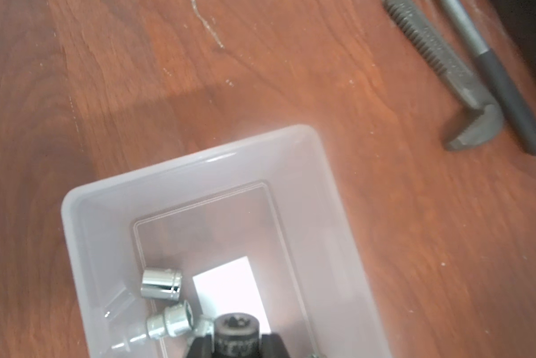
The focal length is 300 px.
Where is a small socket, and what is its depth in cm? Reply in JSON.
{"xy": [160, 280], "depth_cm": 17.2}
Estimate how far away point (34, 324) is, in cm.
17.4
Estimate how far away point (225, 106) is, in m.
0.212
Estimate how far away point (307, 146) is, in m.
0.137
